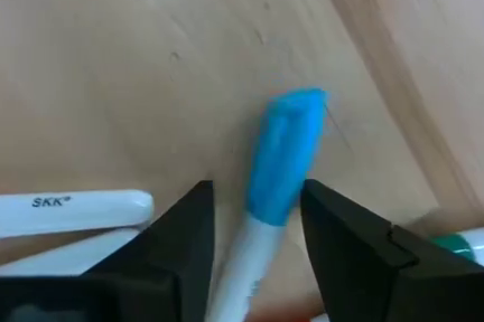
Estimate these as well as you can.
How does the arm need to move the fingertips, in the gripper frame, to reach the blue-capped marker at pixel column 280, row 168 in millimeters?

3 mm right, 14 mm up, 7 mm back.

